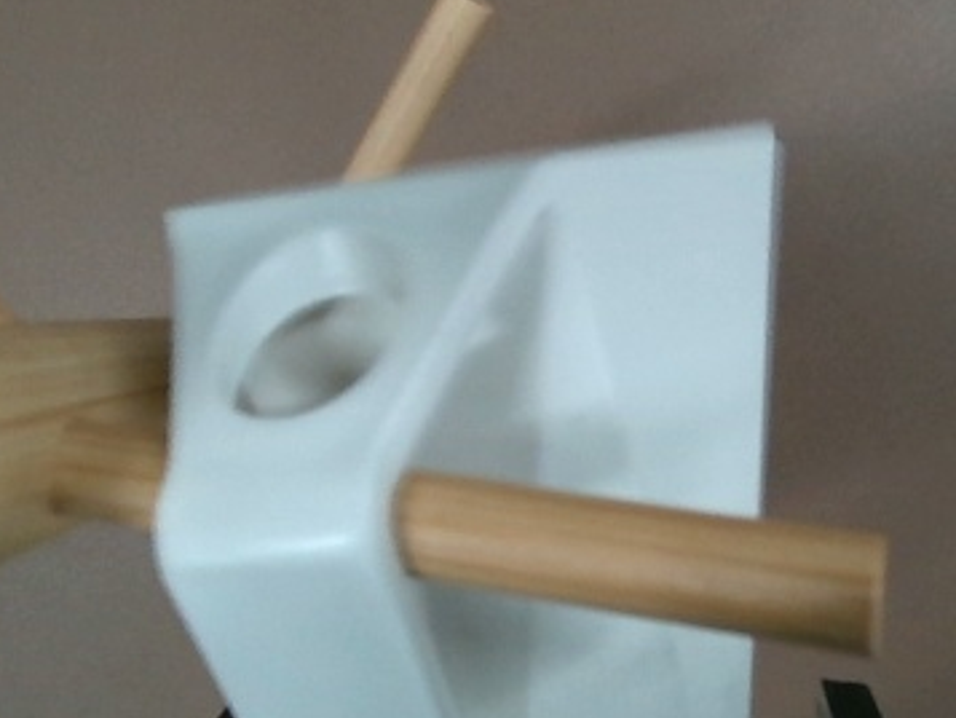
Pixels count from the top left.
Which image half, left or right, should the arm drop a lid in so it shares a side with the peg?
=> right
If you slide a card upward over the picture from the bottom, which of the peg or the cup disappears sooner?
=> the cup
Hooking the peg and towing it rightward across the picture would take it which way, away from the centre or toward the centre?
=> away from the centre
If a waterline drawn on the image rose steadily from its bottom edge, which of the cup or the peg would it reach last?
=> the peg
